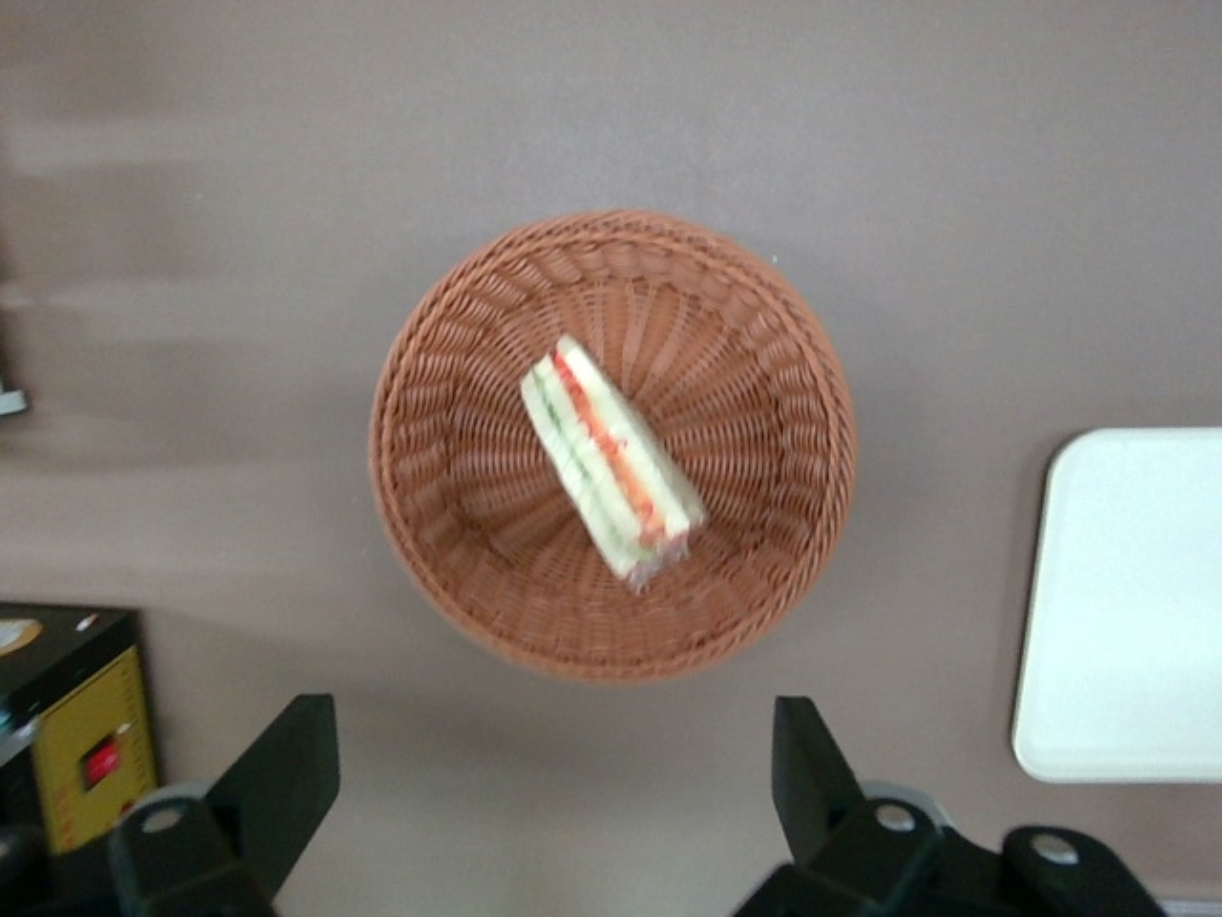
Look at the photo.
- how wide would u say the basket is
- Somewhere near 29.0 centimetres.
